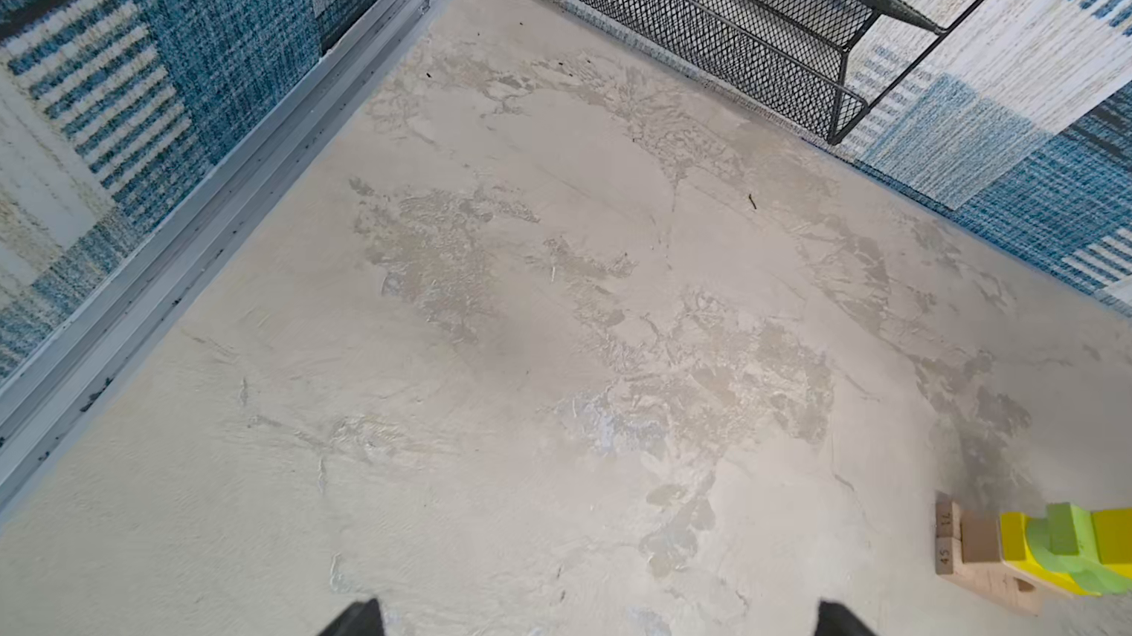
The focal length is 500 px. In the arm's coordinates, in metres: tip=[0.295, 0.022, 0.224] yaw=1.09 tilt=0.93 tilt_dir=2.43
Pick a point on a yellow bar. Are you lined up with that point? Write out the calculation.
Yellow bar: at (1016, 543)
Spot straight below the gripper: (482, 562)
Gap right in the image ~ 0.338 m
Gap up in the image ~ 0.005 m
Image right, in the arm's axes = (cos(yaw), sin(yaw)) = (cos(1.09), sin(1.09)) = (0.462, 0.887)
Image up, in the arm's axes = (-sin(yaw), cos(yaw)) = (-0.887, 0.462)
Move = gap right * image right + gap up * image up = 0.338 * (0.462, 0.887) + 0.005 * (-0.887, 0.462) = (0.152, 0.302) m
Target = tip + move = (0.295, 0.022) + (0.152, 0.302) = (0.447, 0.324) m
Distance to move = sqrt(0.152**2 + 0.302**2) = 0.338 m
Lined up (within 0.02 m)? 0.338 >= 0.02, so no
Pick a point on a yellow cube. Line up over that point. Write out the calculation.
Yellow cube: at (1126, 547)
Spot straight below the gripper: (482, 562)
Gap right in the image ~ 0.354 m
Gap up in the image ~ 0.003 m
Image right, in the arm's axes = (cos(yaw), sin(yaw)) = (cos(1.09), sin(1.09)) = (0.462, 0.887)
Image up, in the arm's axes = (-sin(yaw), cos(yaw)) = (-0.887, 0.462)
Move = gap right * image right + gap up * image up = 0.354 * (0.462, 0.887) + 0.003 * (-0.887, 0.462) = (0.161, 0.315) m
Target = tip + move = (0.295, 0.022) + (0.161, 0.315) = (0.456, 0.337) m
Distance to move = sqrt(0.161**2 + 0.315**2) = 0.354 m
Lined up before moving (within 0.02 m)? 0.354 >= 0.02, so no
